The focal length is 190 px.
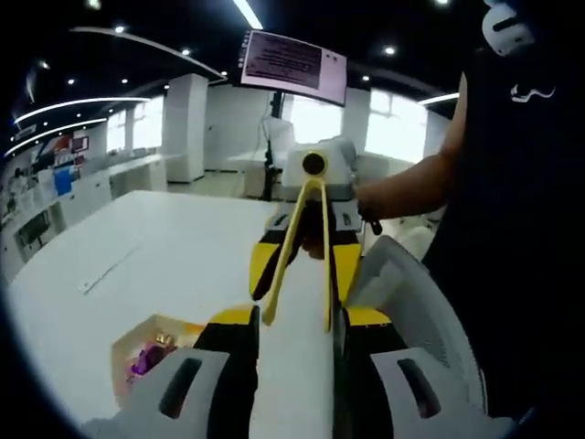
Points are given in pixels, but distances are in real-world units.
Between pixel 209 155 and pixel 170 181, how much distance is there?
1319 millimetres

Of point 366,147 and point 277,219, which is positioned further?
point 366,147

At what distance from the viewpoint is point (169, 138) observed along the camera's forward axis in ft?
11.00

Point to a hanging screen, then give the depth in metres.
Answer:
(292, 64), 0.706 metres

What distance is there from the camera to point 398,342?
0.205 ft

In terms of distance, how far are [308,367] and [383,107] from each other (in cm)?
525.8

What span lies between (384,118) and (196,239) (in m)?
5.03

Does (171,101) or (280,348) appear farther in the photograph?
(171,101)

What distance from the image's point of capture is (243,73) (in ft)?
2.09

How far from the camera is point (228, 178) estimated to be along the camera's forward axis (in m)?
4.36

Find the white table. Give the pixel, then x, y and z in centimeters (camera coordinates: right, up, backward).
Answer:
(164,256), at (-36.2, -9.1, -42.6)

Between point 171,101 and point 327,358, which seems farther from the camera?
point 171,101

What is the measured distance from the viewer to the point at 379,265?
325mm

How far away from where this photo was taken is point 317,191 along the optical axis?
201mm

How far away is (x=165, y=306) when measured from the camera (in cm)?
28.8

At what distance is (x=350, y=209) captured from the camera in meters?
0.19

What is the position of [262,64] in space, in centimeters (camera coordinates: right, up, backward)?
(-16.4, 71.8, -64.8)

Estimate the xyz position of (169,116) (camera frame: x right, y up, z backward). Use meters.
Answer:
(-2.929, 2.403, -3.154)

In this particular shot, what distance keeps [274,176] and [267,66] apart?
1.856ft
